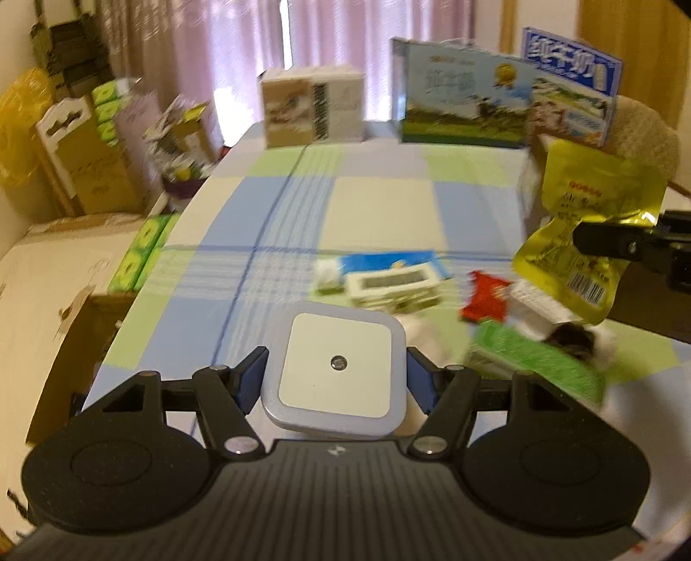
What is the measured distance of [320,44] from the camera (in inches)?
46.72

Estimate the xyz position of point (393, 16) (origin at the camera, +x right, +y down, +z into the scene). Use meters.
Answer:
(0.249, -1.145, 1.069)

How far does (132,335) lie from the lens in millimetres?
273

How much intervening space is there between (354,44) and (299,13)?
29.2cm

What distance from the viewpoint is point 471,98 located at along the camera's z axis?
0.501m

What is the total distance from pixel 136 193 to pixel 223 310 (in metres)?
0.906

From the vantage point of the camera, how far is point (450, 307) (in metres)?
0.295

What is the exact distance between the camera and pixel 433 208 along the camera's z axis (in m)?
0.412

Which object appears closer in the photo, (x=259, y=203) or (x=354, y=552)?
(x=354, y=552)

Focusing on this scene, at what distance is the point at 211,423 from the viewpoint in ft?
0.219

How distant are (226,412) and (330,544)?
4.5cm

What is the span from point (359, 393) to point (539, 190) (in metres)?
0.335

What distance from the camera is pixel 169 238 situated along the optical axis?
382mm

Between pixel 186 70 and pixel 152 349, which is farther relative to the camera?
pixel 186 70

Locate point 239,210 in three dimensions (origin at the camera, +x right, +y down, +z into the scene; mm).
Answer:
(-132, -88, 419)

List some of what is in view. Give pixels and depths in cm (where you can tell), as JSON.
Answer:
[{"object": "beige box", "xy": [313, 108], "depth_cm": 51.2}, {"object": "yellow snack packet", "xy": [587, 196]}, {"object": "checked tablecloth", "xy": [380, 207], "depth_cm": 41.6}, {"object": "red wrapper", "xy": [486, 295], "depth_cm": 28.4}, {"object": "white cloth", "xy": [423, 341]}, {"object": "blue tube", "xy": [389, 263]}]

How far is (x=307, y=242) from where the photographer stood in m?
0.367

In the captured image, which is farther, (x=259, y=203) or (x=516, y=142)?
(x=516, y=142)
